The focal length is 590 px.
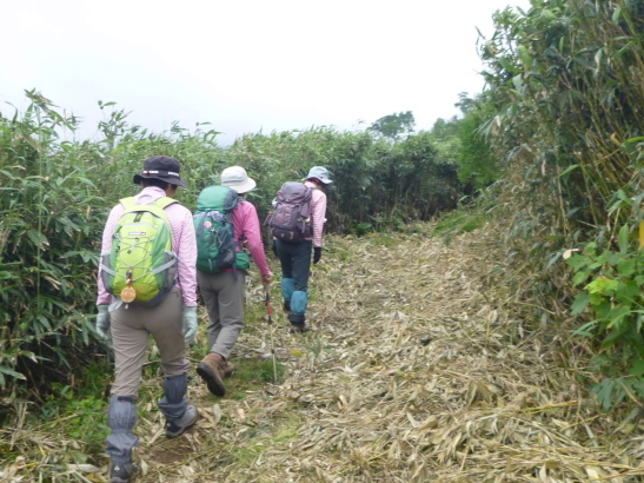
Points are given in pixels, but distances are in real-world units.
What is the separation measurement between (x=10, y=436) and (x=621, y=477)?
3.60 meters

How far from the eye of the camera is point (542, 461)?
3273 millimetres

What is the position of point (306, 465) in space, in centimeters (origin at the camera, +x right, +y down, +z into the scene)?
(-11, 144, 384)

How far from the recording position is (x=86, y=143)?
18.1ft

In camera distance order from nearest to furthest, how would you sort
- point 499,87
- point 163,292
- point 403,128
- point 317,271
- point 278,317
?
point 163,292
point 499,87
point 278,317
point 317,271
point 403,128

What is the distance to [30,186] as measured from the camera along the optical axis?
4112 millimetres

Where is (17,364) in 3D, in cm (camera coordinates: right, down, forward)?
(-221, 89, 411)

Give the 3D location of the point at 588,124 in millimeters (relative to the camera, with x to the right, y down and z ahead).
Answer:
(1861, -829, 4312)

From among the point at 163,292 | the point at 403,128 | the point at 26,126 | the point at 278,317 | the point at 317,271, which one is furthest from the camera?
the point at 403,128

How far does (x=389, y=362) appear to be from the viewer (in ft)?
17.6

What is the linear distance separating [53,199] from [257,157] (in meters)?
5.69

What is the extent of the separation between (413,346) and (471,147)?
545 cm

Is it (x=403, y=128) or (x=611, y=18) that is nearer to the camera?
(x=611, y=18)

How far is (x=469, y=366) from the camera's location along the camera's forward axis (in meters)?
4.70

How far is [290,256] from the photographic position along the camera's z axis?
6.72 m

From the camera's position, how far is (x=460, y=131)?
10876 millimetres

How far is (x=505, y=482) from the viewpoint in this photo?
3.23m

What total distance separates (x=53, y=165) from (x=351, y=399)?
3.00 metres

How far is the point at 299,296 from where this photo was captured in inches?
264

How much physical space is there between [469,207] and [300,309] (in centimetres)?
577

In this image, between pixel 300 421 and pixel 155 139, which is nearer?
pixel 300 421

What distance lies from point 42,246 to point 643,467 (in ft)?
13.0

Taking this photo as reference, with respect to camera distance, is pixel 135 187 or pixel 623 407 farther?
pixel 135 187
